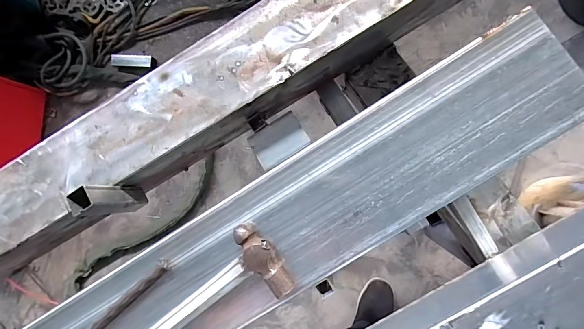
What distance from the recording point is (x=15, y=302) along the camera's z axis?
46.19 inches

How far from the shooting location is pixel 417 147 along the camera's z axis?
393 millimetres

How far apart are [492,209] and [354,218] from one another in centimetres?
19.5

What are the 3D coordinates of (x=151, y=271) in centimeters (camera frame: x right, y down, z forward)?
(-18.0, 13.6, 41.2)

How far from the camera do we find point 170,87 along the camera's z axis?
1.262ft

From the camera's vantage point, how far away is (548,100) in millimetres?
380

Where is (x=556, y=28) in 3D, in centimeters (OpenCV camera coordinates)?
(84.1, -43.4, 103.9)

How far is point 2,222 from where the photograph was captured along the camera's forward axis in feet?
1.307

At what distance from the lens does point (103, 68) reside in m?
1.162

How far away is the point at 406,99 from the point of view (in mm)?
397

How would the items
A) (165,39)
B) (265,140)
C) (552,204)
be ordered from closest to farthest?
1. (265,140)
2. (552,204)
3. (165,39)

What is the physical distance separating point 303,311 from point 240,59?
0.925 meters

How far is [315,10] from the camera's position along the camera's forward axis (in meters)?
0.369

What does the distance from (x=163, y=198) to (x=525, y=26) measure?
3.577ft

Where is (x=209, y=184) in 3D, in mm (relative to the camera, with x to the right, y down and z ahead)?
(-289, 68, 1131)

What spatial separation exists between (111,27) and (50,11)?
218mm

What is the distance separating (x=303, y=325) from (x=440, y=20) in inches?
42.89

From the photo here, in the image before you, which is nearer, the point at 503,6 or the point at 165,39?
the point at 503,6

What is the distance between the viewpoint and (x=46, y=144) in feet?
1.304

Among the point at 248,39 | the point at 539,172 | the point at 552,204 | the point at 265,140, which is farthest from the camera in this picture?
the point at 539,172

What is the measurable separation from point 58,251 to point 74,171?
1001 mm

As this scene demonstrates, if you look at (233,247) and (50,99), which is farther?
(50,99)

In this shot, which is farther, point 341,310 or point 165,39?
point 165,39
